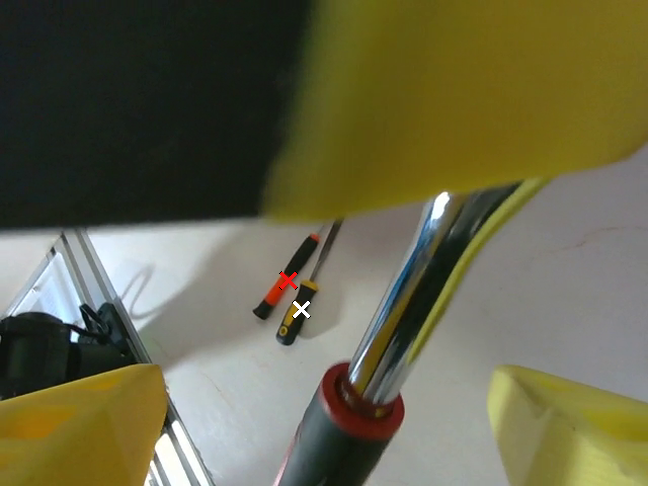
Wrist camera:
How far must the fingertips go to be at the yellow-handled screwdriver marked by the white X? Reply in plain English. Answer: 10.5 in, roughly.
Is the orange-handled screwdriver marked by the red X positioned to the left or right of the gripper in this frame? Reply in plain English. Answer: For the orange-handled screwdriver marked by the red X, it's left.
